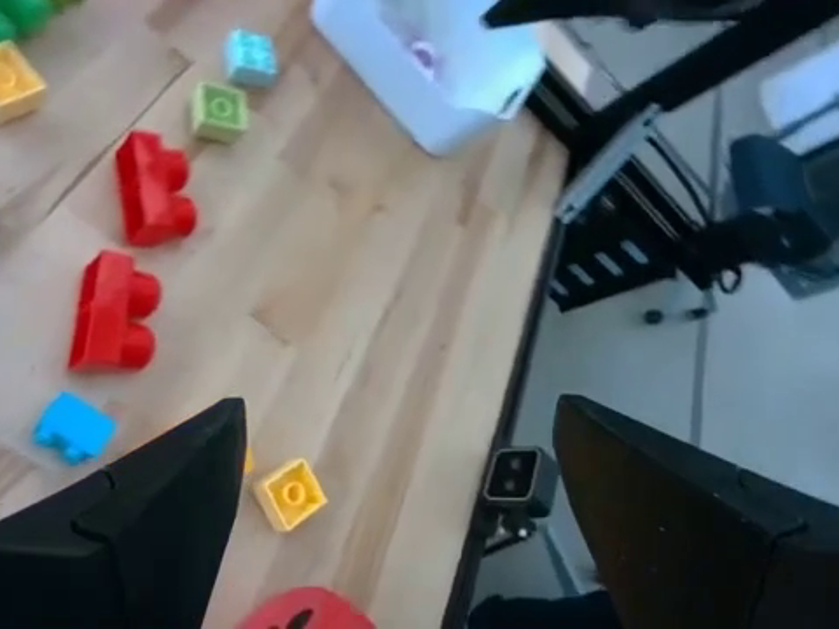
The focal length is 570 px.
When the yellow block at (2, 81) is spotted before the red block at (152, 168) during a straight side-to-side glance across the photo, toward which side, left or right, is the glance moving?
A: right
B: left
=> A
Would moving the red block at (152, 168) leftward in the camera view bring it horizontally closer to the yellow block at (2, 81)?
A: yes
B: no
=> A
